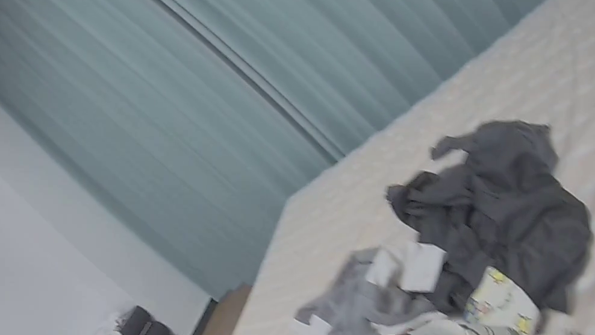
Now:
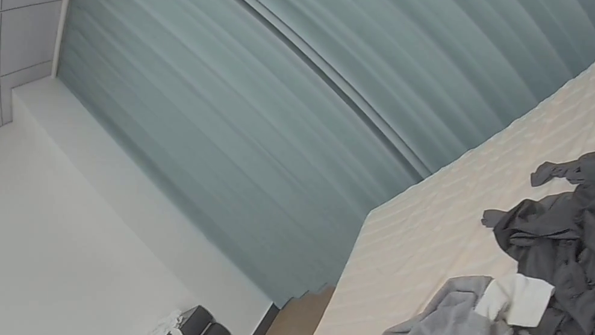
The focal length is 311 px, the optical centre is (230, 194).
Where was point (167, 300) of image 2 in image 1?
[104, 304]
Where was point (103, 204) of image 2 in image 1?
[30, 211]
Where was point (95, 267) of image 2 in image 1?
[27, 276]
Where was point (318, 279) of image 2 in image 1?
[251, 268]
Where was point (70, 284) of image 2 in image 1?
[3, 296]
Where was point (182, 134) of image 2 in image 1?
[104, 134]
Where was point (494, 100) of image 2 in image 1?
[403, 87]
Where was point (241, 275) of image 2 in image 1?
[176, 271]
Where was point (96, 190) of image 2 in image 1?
[22, 196]
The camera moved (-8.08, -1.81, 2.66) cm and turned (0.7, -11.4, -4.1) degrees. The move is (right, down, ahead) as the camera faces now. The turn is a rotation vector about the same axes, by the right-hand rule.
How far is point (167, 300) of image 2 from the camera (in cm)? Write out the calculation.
Match in image 1: (104, 304)
Lens distortion: too large to triangulate
Depth ≈ 243.0 cm
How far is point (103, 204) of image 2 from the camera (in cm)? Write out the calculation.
Match in image 1: (30, 211)
Lens distortion: too large to triangulate
Depth ≈ 228.4 cm
